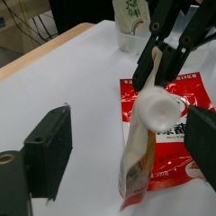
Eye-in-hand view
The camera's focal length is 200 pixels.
The white screw cap @ [158, 108] is how far from the camera in inches?

Maybe 3.6 inches.

Of the two, the spot at [4, 41] and the spot at [138, 85], which one is farther back?

The spot at [4, 41] is further.

Using depth, how far is the white screw cap @ [158, 108] from the spot at [142, 25] in inches?

Close to 17.1 inches.

what is distance of the spot at [11, 174] to the camera
Measure in inches.

The depth is 2.4 inches.

